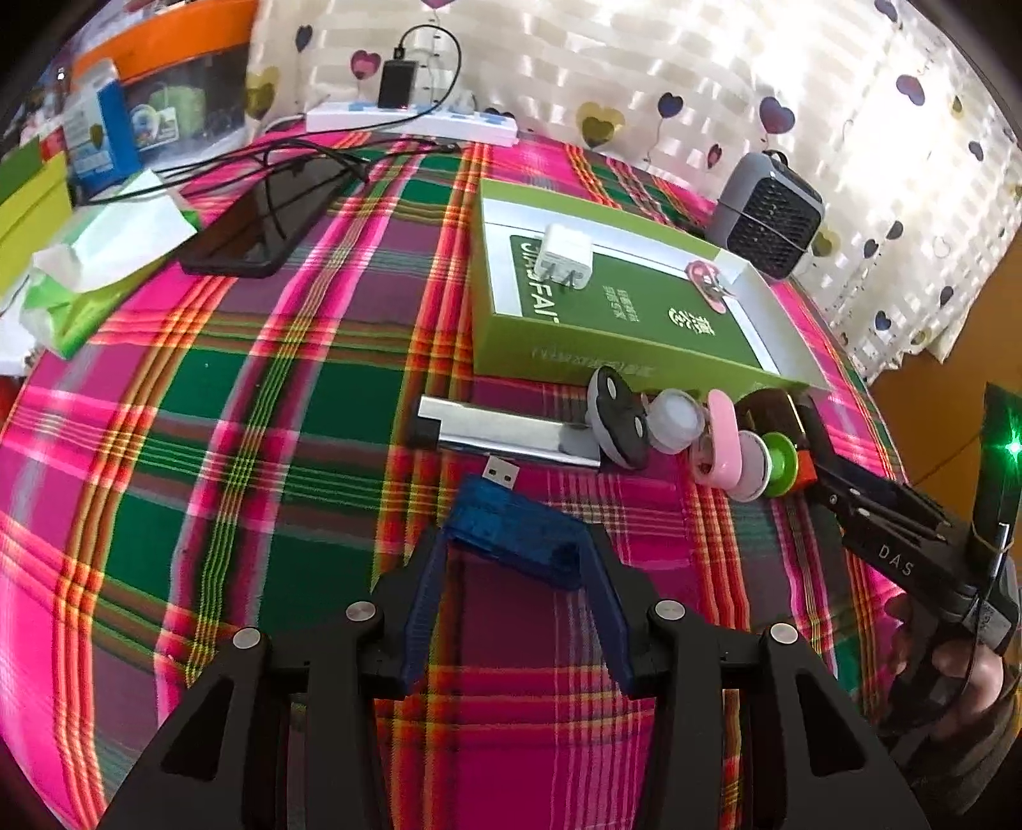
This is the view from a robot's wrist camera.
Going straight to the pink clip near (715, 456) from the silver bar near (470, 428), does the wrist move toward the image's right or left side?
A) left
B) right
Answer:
B)
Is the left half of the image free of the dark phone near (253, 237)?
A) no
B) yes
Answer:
A)
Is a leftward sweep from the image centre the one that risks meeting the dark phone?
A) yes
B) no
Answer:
A)
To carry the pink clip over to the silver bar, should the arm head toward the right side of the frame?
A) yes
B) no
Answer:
B)
